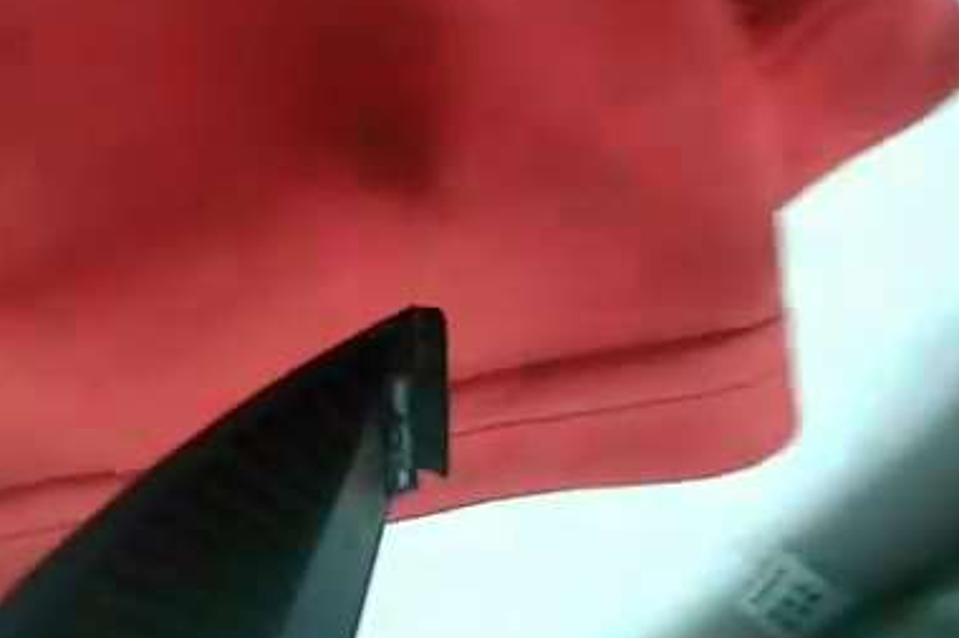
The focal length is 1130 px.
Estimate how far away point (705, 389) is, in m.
0.153
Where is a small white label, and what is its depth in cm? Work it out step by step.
Location: (791, 601)
Opposite edges: (753, 574), (823, 624)
Size in the image = √((823 - 753)² + (624 - 574)²) = 86 px
Real size ≈ 1.5 cm
Distance from the camera = focal length · real size / size in the image = 1130 · 1.5 / 86 = 19.7 cm
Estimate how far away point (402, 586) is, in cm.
18.8
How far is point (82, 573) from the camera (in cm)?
8.9
